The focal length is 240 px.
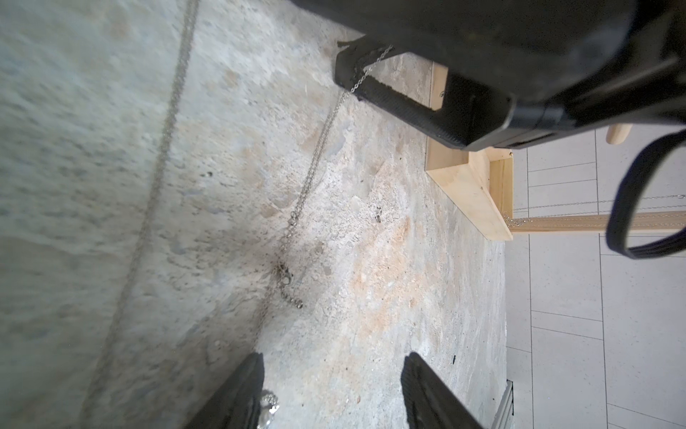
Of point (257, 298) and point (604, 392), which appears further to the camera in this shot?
point (604, 392)

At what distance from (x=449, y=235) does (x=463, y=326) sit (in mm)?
121

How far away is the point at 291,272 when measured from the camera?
11.3cm

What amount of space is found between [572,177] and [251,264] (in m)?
0.782

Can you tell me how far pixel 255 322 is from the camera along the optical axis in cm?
9.8

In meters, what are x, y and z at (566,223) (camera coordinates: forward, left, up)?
(0.354, -0.346, 0.002)

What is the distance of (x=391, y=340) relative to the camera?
0.177 metres

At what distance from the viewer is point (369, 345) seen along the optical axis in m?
0.157

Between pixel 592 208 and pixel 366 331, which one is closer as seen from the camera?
pixel 366 331

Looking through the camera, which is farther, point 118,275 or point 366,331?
point 366,331

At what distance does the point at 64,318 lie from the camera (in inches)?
2.38

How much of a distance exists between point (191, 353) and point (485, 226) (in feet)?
1.327

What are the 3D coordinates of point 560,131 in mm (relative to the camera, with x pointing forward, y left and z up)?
(105, -100, 39)

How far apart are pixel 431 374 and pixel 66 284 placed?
0.106 meters

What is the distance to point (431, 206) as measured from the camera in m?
0.244

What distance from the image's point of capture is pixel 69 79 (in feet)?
0.204

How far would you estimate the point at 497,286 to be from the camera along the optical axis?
503 mm

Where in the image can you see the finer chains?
(516, 222)
